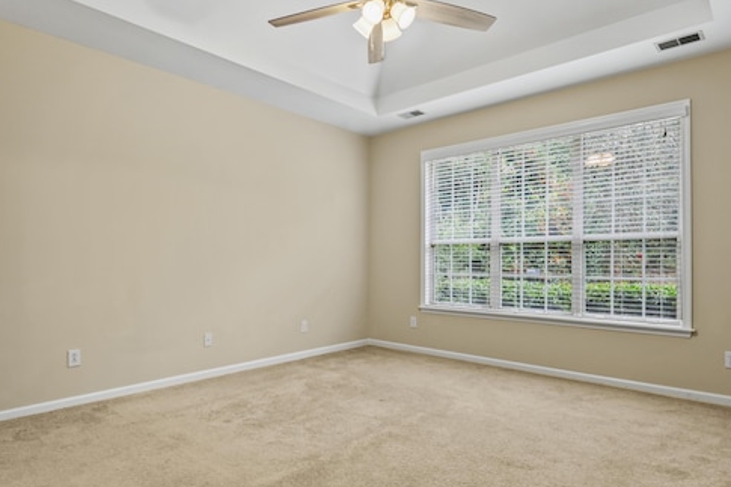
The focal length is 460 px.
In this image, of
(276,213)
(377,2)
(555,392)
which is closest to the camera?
(377,2)

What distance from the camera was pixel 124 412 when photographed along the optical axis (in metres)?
3.17

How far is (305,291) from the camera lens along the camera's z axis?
202 inches

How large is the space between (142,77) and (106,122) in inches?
20.3

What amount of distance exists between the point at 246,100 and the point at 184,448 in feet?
10.8

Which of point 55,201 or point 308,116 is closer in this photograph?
point 55,201

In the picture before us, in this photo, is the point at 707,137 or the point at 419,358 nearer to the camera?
the point at 707,137

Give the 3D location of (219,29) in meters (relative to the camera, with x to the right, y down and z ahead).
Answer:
(-1.15, -1.66, 3.62)

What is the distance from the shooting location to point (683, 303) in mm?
3799

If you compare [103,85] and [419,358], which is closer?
[103,85]

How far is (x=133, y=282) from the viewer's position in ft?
12.1

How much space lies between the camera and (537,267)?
4621 mm

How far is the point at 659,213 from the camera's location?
13.0ft

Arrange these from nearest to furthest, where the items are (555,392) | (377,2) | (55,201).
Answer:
(377,2) → (55,201) → (555,392)

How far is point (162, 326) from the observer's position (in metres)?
3.85

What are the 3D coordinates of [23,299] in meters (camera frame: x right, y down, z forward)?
(-2.38, 0.39, 3.09)

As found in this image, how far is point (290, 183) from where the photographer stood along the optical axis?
5.02 meters

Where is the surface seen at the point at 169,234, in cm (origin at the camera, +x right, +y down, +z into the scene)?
(-171, -8, 394)

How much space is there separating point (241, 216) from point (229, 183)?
0.34m

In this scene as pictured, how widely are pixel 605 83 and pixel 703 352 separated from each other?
7.77 ft

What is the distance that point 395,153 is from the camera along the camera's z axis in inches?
228

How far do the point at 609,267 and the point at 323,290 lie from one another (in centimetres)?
289

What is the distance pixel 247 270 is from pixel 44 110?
2.12m
